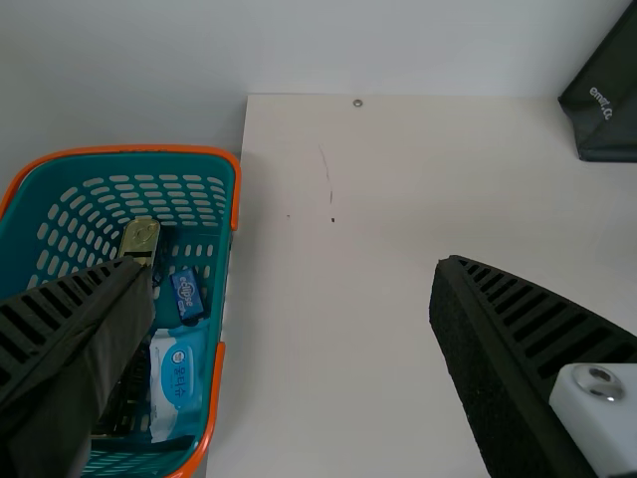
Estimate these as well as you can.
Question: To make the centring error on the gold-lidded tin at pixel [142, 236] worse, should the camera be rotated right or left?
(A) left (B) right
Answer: B

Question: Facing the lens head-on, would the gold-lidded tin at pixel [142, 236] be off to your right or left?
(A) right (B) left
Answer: A

